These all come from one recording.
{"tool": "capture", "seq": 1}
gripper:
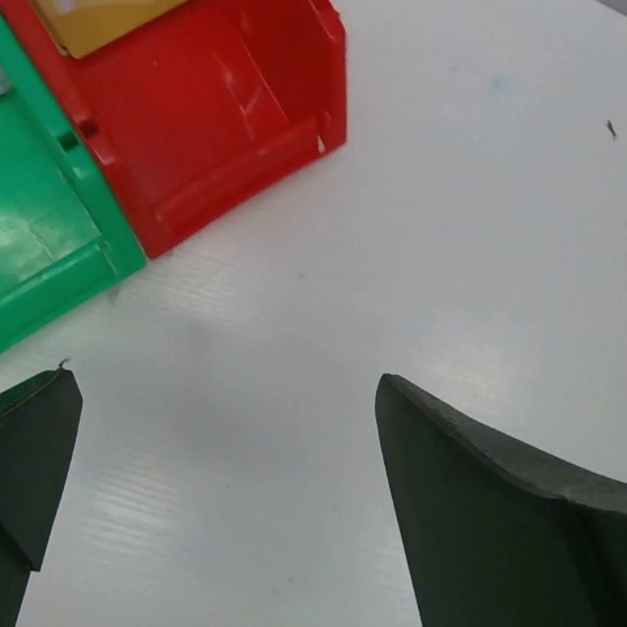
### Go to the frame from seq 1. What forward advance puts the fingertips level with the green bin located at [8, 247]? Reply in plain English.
5.1 inches from the fingertips.

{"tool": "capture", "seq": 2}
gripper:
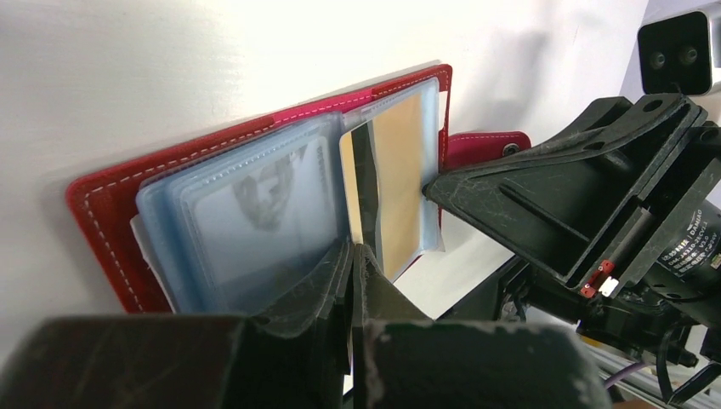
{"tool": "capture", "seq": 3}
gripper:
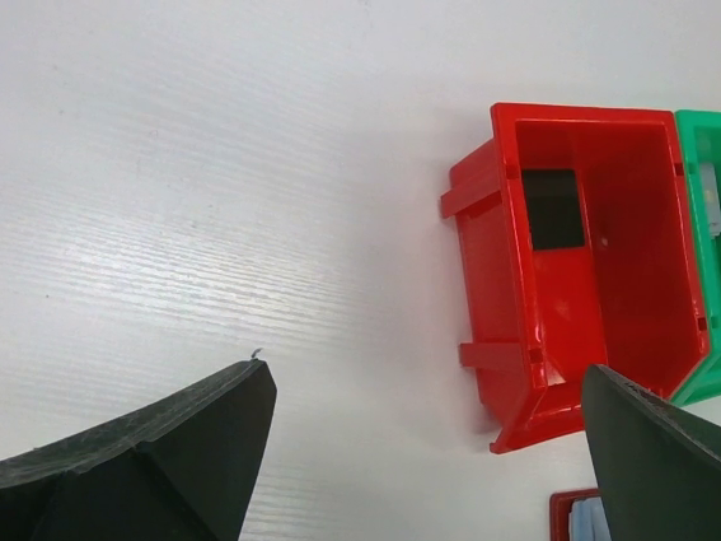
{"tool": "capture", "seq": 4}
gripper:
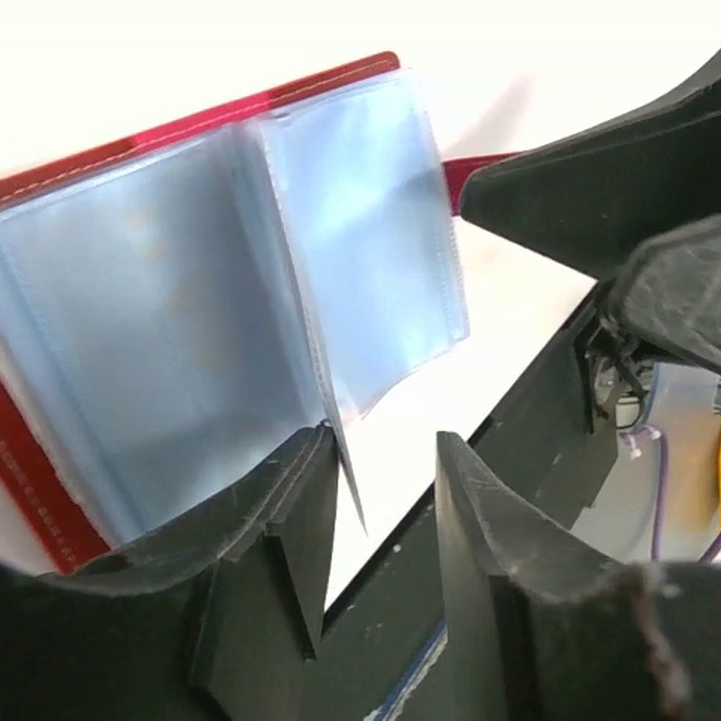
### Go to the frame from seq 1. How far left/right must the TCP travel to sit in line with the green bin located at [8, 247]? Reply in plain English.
That's 4.6 inches left.

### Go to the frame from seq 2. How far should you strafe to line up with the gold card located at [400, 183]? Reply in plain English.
0.8 inches right or so.

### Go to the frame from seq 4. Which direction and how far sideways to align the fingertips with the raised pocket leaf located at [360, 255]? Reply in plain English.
Best guess: 0.4 inches left.

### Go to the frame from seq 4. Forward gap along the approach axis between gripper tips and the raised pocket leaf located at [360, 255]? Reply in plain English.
Around 2.9 inches to go.

